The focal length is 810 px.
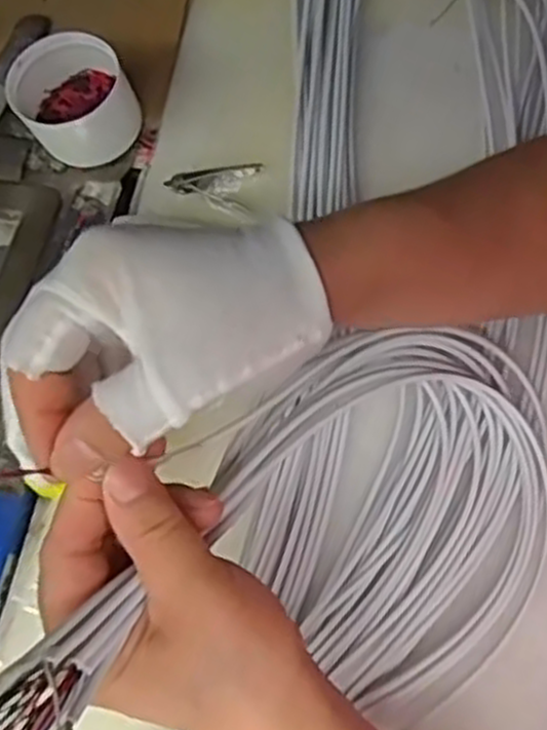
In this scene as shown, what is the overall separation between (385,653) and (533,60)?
0.33 m

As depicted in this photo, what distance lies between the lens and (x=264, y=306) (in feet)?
0.92

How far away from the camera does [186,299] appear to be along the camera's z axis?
27.7 centimetres

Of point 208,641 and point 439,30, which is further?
point 439,30

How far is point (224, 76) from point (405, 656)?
35.5 cm

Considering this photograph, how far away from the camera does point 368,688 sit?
1.235 feet

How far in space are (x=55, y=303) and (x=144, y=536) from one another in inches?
3.39

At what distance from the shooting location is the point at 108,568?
305 mm

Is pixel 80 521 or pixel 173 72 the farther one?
pixel 173 72

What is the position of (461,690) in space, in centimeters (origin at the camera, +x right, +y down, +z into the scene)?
(8.6, 14.6, 37.4)

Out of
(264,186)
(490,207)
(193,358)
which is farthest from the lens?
(264,186)

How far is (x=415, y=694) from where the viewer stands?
37.4 centimetres

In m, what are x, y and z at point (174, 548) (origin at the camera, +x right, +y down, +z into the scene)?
(-0.033, 0.063, 0.296)

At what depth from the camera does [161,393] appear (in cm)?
27.6

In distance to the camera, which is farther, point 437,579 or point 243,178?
point 243,178

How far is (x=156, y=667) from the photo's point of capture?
29.1 cm

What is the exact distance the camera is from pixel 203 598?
0.29 meters

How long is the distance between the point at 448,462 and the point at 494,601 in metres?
0.07

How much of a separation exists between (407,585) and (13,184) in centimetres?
32.5

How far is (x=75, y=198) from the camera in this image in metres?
0.50

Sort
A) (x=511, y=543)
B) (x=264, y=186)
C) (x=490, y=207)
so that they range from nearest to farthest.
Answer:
(x=490, y=207) → (x=511, y=543) → (x=264, y=186)

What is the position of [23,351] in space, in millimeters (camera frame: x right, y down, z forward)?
(-82, -5, 284)

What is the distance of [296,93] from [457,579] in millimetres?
300
